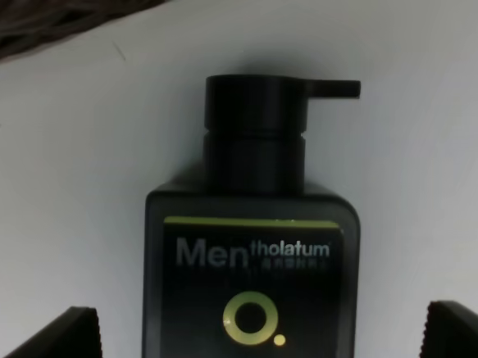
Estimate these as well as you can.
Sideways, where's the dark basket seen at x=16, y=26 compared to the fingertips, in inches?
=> Left by 2.9in.
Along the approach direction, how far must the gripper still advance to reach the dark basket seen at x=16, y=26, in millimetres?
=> 58mm.
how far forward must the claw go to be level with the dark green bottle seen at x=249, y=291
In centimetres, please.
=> 1.8cm.
